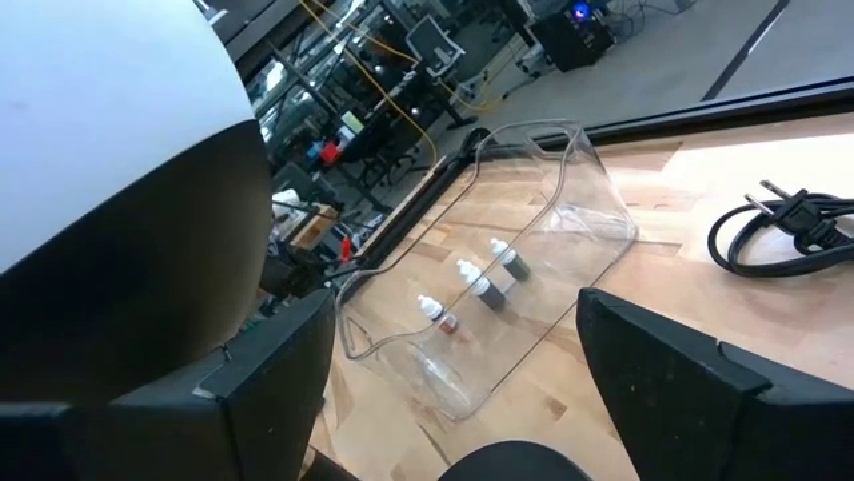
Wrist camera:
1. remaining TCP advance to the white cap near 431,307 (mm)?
296 millimetres
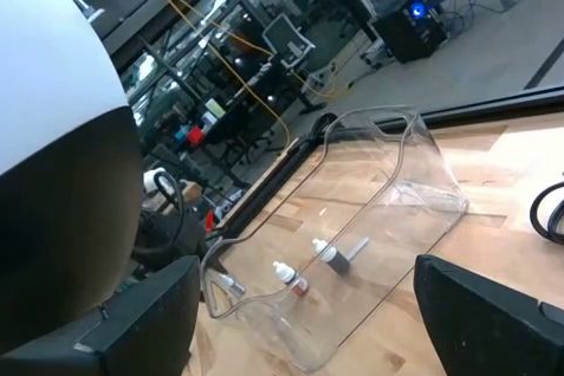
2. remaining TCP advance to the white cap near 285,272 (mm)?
297 millimetres
